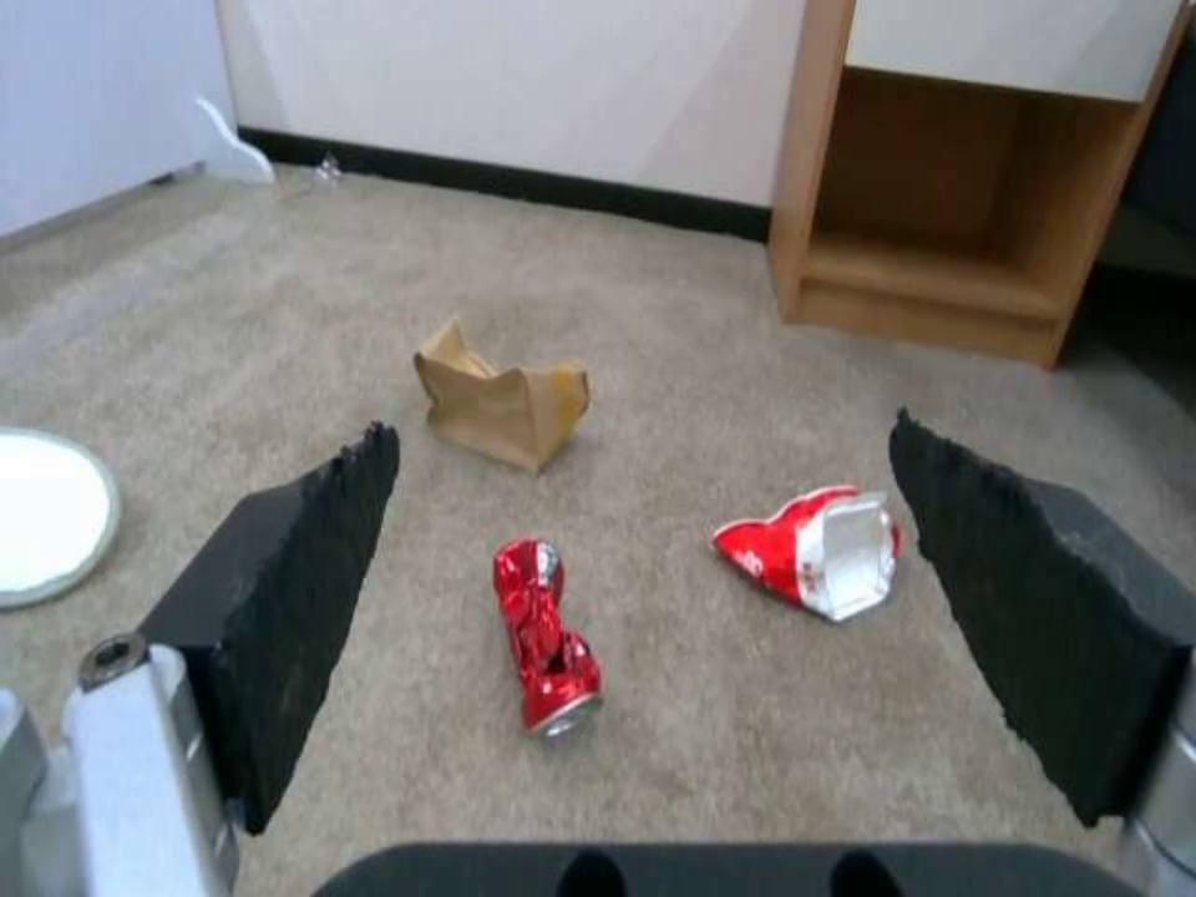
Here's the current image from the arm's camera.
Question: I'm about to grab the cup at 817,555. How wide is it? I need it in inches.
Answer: about 5.0 in

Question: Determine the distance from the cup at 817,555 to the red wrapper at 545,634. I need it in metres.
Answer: about 0.235 m

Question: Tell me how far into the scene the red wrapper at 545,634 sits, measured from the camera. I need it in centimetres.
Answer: about 41.4 cm

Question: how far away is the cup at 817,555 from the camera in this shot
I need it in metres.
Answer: about 0.500 m

